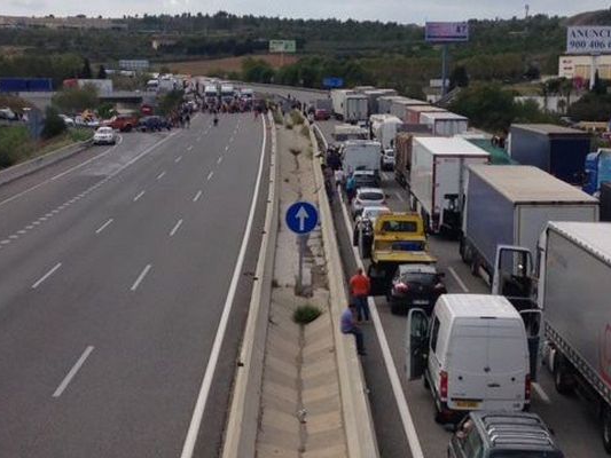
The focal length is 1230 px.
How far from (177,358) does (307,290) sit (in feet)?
26.5

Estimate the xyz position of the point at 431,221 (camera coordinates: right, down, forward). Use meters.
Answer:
(3.70, -0.22, 36.15)

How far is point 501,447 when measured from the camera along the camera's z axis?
12.4 meters

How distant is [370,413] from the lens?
1726 cm

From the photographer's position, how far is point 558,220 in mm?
24098

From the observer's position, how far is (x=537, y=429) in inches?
507

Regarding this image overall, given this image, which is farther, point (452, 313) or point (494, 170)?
point (494, 170)

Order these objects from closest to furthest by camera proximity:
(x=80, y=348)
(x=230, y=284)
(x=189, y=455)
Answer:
(x=189, y=455), (x=80, y=348), (x=230, y=284)

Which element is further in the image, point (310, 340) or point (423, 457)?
point (310, 340)

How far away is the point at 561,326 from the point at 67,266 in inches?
599

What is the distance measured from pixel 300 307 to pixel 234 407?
960 cm

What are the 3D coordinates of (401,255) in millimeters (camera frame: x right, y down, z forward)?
(2199, 615, 28125)

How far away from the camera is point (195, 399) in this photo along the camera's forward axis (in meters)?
17.9

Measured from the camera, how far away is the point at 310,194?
1956 inches

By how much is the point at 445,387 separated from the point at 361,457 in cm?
294

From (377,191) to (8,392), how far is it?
24.2 meters

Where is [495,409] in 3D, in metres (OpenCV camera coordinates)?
(2.52, 2.39, 16.35)

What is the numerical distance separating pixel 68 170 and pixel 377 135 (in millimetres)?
17201

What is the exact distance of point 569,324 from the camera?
17.7 meters

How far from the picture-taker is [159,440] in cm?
1579

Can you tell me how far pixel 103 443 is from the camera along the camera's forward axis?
1569 cm

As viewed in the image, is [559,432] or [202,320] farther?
[202,320]

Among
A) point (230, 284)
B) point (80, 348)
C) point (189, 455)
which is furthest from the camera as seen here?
point (230, 284)
